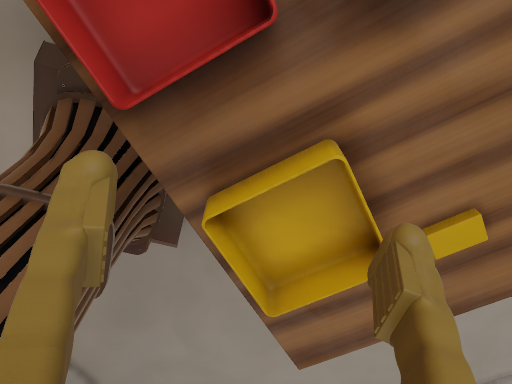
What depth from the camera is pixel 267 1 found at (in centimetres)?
26.7

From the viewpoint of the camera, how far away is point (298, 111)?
0.31 meters

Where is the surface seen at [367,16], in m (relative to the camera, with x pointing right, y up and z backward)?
(0.089, 0.139, -0.279)

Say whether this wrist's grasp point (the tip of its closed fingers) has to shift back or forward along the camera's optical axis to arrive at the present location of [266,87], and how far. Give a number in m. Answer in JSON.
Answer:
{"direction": "forward", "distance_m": 0.169}

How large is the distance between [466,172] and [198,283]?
1223 mm

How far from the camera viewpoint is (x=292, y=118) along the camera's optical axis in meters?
0.32

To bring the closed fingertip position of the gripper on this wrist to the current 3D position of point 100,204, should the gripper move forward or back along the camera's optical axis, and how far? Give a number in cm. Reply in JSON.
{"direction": "back", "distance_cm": 3.6}

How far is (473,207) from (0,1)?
1213 millimetres

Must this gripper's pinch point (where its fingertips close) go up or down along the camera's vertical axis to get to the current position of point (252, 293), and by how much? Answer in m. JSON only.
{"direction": "down", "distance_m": 0.092}

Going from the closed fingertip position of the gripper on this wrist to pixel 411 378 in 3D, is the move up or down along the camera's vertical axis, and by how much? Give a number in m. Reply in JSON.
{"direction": "down", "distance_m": 0.036}

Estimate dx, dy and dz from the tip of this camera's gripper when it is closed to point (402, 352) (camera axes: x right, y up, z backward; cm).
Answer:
(4.3, -3.5, 3.6)

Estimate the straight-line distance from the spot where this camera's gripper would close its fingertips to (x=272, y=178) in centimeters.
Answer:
17.6

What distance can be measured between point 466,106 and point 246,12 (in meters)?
0.21

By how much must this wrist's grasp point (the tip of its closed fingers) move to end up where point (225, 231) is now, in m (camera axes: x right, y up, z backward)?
(-0.030, -0.030, -0.225)

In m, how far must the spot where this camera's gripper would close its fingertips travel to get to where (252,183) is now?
0.19

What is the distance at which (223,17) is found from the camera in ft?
0.91

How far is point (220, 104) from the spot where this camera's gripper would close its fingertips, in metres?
0.20

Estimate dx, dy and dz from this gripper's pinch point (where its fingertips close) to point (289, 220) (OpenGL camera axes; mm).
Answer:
(36, -19, -228)

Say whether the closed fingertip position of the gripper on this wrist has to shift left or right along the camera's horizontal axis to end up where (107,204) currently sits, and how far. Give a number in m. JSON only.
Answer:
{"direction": "left", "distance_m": 0.041}

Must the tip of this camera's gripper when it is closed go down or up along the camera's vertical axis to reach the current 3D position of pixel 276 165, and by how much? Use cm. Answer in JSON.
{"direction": "up", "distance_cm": 3.5}
